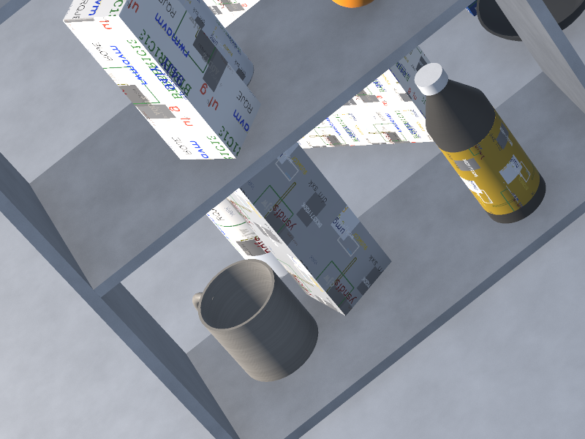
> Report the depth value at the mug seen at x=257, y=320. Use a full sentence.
The distance between the lens and the mug seen at x=257, y=320 is 2.46 meters.
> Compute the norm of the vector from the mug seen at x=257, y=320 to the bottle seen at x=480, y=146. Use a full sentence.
As the crow flies, the mug seen at x=257, y=320 to the bottle seen at x=480, y=146 is 0.28 meters.
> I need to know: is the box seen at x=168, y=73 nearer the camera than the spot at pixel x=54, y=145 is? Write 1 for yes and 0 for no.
1
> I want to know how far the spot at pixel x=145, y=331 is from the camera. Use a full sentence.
Looking through the camera, the spot at pixel x=145, y=331 is about 2.42 meters away.
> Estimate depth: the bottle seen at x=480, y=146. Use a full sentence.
Along the camera's viewing axis, the bottle seen at x=480, y=146 is 2.41 meters out.
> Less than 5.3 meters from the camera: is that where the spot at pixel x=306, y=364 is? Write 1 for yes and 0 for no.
1
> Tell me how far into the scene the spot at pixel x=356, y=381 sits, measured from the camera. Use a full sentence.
From the viewpoint of this photo, the spot at pixel x=356, y=381 is 2.47 meters away.
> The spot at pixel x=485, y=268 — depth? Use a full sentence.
The spot at pixel x=485, y=268 lies at roughly 2.47 meters from the camera.
